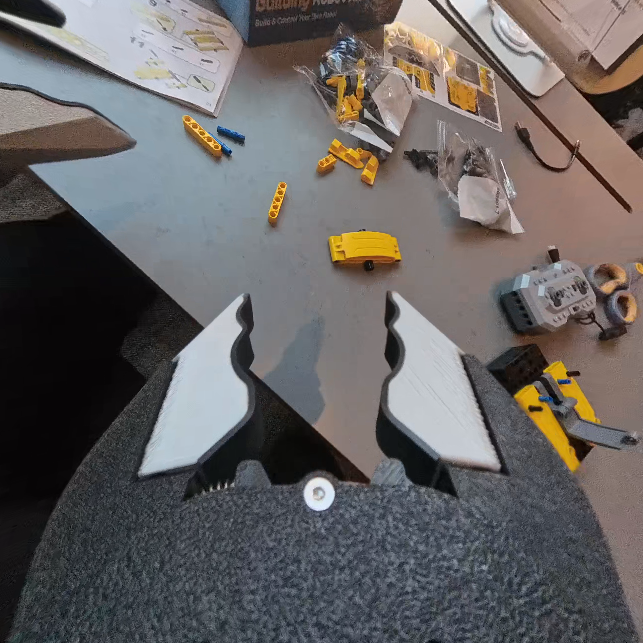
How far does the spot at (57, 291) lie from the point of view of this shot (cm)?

approximately 26.9 cm

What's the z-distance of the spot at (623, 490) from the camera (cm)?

approximately 27.7 cm

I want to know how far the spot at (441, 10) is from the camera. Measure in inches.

approximately 16.5 in

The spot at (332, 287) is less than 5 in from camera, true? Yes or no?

no

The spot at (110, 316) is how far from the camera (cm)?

approximately 30.8 cm

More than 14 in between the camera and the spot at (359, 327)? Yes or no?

no

